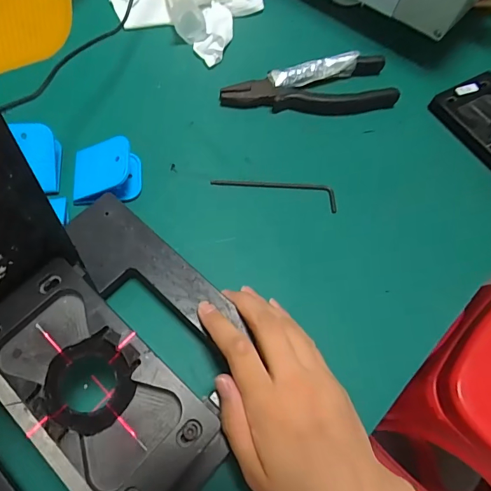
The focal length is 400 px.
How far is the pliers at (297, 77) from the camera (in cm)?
36.9
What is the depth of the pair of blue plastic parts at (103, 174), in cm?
32.6
